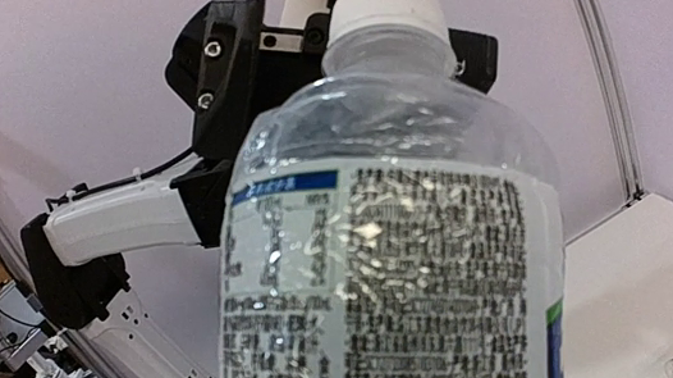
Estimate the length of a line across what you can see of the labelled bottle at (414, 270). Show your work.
True size: about 5.2 cm
Endpoints: (223, 270), (562, 270)
Apparent size = 562 - 223 = 339 px
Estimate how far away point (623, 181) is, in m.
0.76
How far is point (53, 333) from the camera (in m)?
0.67
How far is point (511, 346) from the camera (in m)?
0.06
